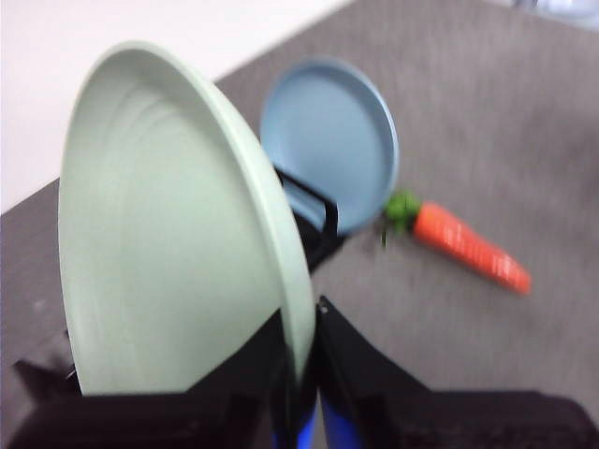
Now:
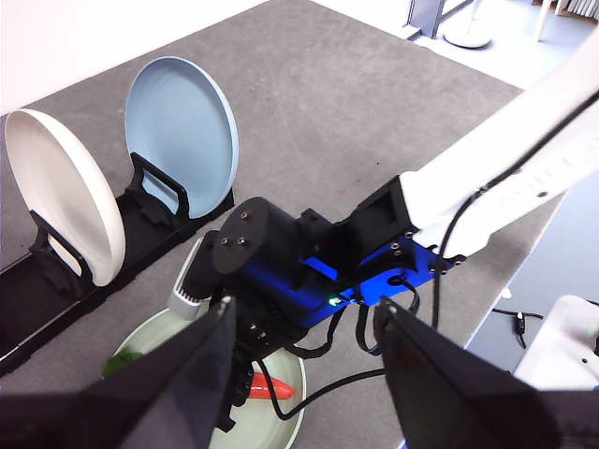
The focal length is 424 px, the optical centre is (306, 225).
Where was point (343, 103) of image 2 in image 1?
[484, 88]
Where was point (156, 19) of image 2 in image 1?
[269, 19]
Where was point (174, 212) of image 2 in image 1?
[320, 229]
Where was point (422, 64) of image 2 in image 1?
[569, 34]
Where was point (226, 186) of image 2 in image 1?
[383, 197]
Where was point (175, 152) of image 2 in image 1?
[317, 161]
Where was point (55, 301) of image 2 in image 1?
hidden
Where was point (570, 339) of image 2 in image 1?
out of view
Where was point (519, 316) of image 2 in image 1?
out of view
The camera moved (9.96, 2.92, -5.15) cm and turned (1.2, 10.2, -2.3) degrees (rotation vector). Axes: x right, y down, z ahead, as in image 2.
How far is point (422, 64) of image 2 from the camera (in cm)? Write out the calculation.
Same point in image 1: (569, 34)
Lens distortion: small
Without the rotation = (569, 34) rotated by (-1.2, -10.2, 2.3) degrees = (479, 69)
Parallax in x = 479 - 422 = 57 px
Pixels from centre = 479 - 306 = 173 px
Depth = (focal length × move right - pixels from centre × move ahead) / parallax = (424 × 9.96 - 173 × (-5.15)) / 57 = (4223.04 - (-890.95)) / 57 = 5113.99 / 57 = 89.7 cm
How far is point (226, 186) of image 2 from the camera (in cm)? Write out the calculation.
Same point in image 1: (383, 197)
Lens distortion: small
Without the rotation = (383, 197) rotated by (-1.2, -10.2, 2.3) degrees = (308, 208)
Parallax in x = 308 - 226 = 82 px
Pixels from centre = 308 - 306 = 2 px
Depth = (focal length × move right - pixels from centre × move ahead) / parallax = (424 × 9.96 - 2 × (-5.15)) / 82 = (4223.04 - (-10.3)) / 82 = 4233.34 / 82 = 51.6 cm
